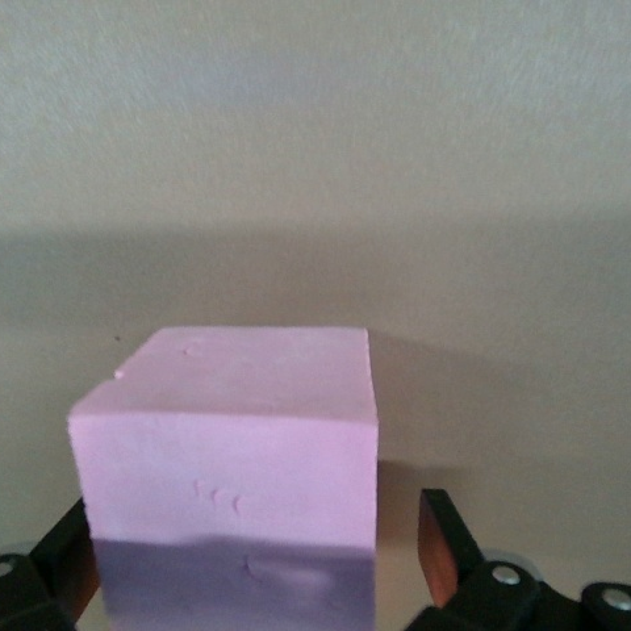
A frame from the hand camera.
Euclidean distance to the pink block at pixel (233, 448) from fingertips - 7.6 cm.
